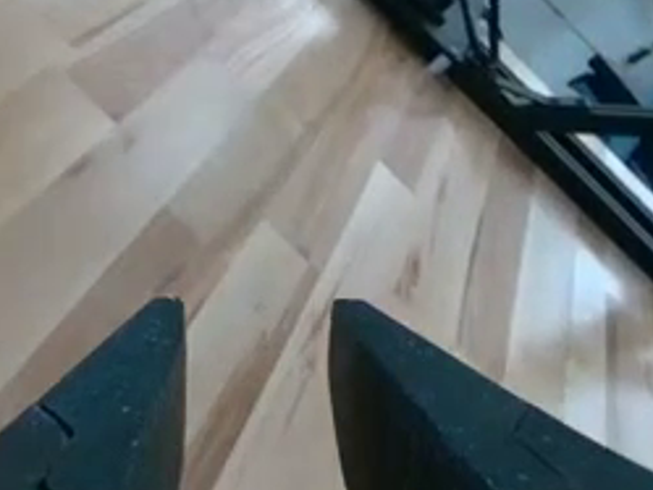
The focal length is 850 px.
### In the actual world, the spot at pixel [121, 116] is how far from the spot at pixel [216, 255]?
8.6 cm.

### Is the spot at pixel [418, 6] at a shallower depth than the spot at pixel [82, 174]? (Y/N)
N.

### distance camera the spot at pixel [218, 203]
43.4 cm.

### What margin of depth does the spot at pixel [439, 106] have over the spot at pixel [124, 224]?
32.6 cm.

